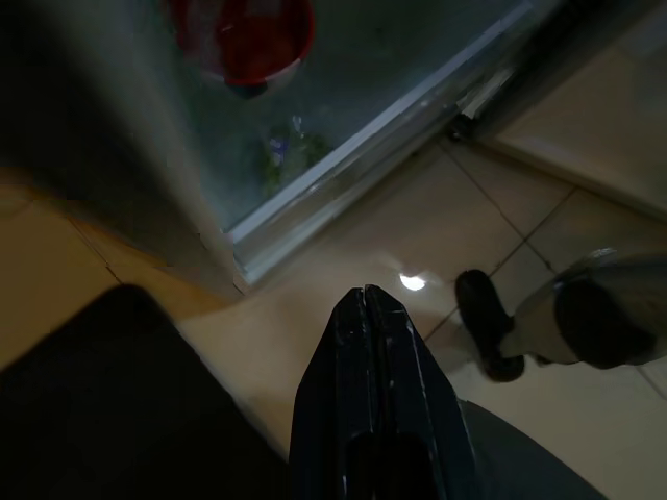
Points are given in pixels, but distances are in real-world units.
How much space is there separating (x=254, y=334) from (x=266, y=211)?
0.339 meters

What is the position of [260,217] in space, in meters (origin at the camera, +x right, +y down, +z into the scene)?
(-0.057, -0.024, 0.321)

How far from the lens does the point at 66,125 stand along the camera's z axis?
0.080 metres

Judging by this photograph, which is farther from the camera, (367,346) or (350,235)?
(350,235)

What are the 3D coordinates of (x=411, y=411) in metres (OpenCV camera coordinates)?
(0.013, 0.027, 0.069)

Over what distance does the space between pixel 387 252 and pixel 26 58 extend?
0.630 m

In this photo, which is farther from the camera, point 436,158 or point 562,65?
point 436,158

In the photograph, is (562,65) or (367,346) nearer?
(367,346)

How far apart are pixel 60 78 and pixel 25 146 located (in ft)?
0.077

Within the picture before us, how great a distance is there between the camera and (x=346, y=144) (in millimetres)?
351

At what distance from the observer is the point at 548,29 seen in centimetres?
49.0

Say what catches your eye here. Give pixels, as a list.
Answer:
- tiled floor [438,220]

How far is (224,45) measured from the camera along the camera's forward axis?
0.350 m

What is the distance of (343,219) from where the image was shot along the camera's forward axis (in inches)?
26.45

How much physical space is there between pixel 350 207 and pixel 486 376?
0.354m

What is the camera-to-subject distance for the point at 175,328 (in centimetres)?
59.7

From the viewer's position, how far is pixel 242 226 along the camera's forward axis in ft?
1.043

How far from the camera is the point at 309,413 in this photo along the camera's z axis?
76mm
